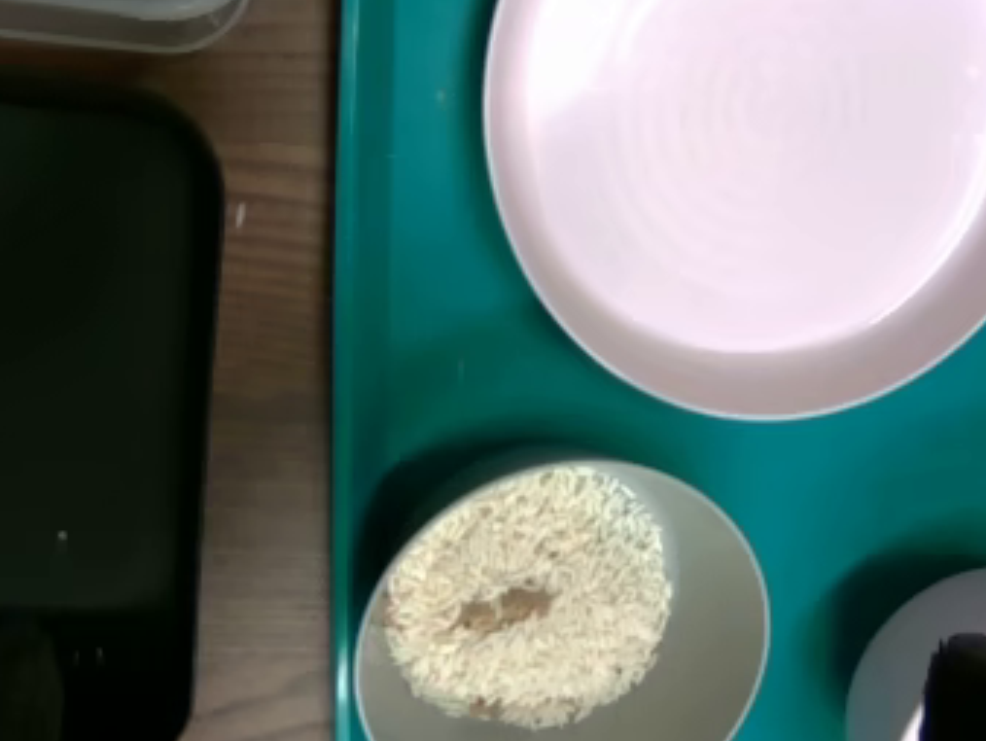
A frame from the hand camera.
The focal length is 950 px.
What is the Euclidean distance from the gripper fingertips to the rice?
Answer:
That's about 201mm.
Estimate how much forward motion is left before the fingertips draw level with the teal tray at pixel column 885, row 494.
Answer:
202mm forward.
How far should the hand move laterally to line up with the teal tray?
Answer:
Around 136mm right.
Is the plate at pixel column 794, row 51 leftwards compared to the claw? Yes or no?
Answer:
No
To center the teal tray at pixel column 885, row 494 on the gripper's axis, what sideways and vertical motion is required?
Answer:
You'd move 136mm right and 123mm down.
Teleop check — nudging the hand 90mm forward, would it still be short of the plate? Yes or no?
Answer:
Yes
